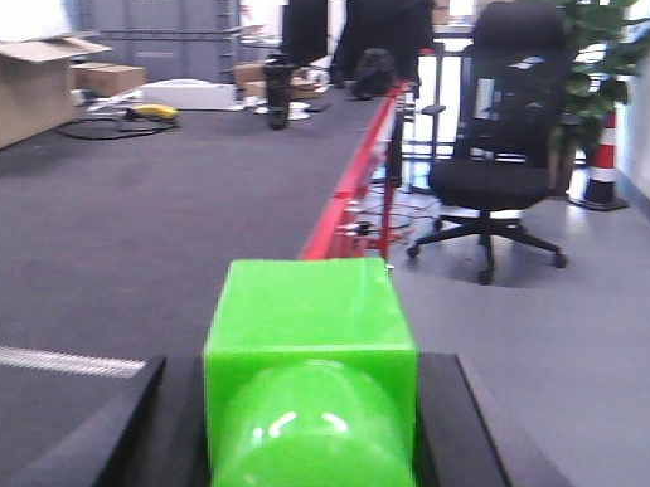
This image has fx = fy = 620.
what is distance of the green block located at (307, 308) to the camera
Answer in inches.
4.1 inches
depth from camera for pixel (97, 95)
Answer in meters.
2.051 meters
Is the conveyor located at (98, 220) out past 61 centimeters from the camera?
yes
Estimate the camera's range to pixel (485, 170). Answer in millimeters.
2581 millimeters
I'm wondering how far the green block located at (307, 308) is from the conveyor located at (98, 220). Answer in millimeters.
1034 millimeters
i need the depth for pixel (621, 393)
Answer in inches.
71.0 inches
